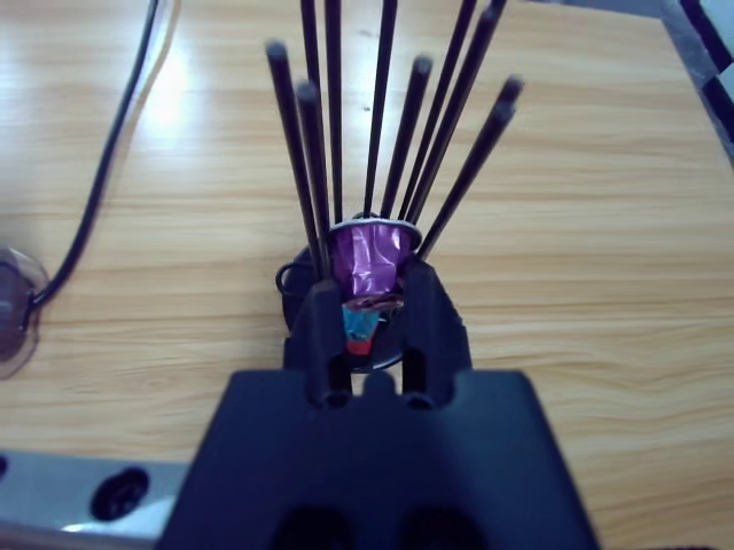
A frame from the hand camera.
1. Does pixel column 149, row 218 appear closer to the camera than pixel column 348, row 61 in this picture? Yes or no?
yes
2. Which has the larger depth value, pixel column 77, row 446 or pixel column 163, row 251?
Pixel column 163, row 251 is the farther one.
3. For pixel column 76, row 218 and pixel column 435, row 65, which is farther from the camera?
Pixel column 435, row 65 is the more distant one.
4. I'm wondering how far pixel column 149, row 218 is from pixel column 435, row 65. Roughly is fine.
approx 297 mm
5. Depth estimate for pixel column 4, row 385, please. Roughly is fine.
Estimated at 212 mm.
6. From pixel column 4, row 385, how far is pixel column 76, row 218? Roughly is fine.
About 124 mm, straight-line.
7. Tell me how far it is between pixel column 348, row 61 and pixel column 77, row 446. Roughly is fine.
Somewhere around 378 mm.
